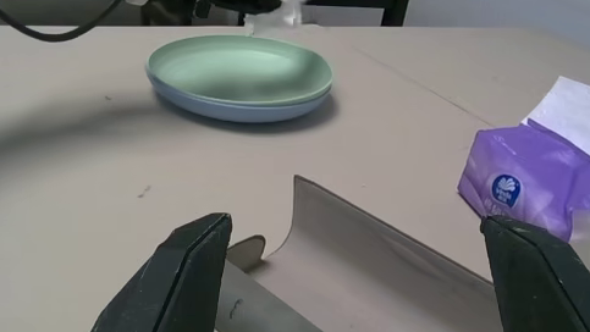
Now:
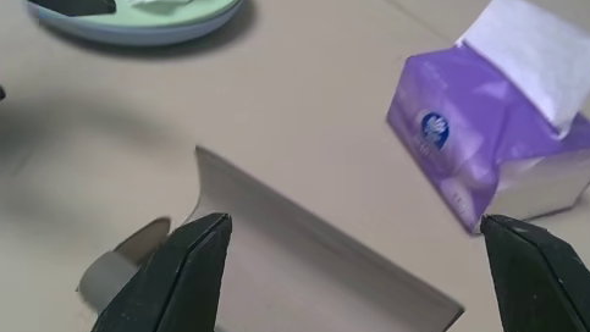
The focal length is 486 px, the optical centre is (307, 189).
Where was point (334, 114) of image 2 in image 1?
[408, 183]
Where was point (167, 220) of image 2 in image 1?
[262, 238]
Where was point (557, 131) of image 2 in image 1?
out of view
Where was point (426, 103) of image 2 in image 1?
[497, 167]
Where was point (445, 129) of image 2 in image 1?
[516, 188]
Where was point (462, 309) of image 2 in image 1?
hidden
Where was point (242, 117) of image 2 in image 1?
[326, 178]
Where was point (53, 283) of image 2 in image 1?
hidden
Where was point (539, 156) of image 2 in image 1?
out of view
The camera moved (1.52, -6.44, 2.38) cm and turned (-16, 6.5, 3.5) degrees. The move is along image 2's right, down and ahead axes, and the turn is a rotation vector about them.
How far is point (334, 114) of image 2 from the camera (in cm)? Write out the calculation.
Same point in image 1: (408, 183)
Lens distortion: small
Without the rotation = (408, 183) rotated by (16, -6.5, -3.5) degrees = (350, 40)
Shift in y = 40 - 114 = -74 px
Pixels from centre = 40 - 189 = -149 px
Depth = (focal length * move down - pixels from centre * move ahead) / shift = (486 * (-6.44) - (-149) * 2.38) / (-74) = (-3129.84 - (-354.62)) / (-74) = -2775.22 / (-74) = 37.5 cm
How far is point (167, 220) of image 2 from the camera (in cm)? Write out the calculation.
Same point in image 1: (262, 238)
Lens distortion: small
Without the rotation = (262, 238) rotated by (16, -6.5, -3.5) degrees = (203, 105)
Shift in y = 105 - 220 = -115 px
Pixels from centre = 105 - 189 = -84 px
Depth = (focal length * move down - pixels from centre * move ahead) / shift = (486 * (-6.44) - (-84) * 2.38) / (-115) = (-3129.84 - (-199.92)) / (-115) = -2929.92 / (-115) = 25.5 cm
